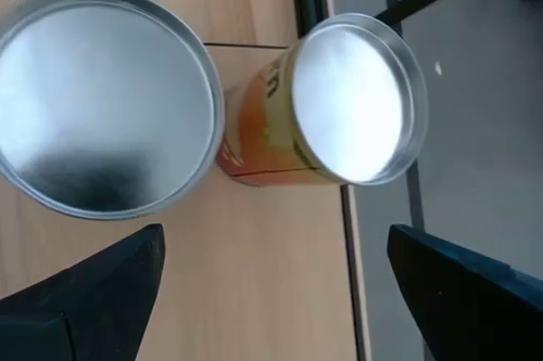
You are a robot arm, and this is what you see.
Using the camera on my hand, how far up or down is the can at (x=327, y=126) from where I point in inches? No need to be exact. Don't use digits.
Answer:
One inch up.
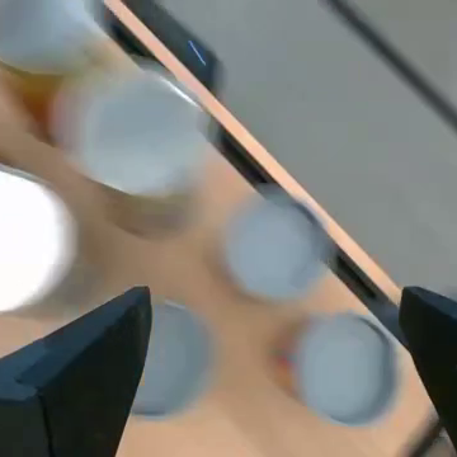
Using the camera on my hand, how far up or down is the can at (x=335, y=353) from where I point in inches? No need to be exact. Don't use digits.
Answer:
Four inches down.
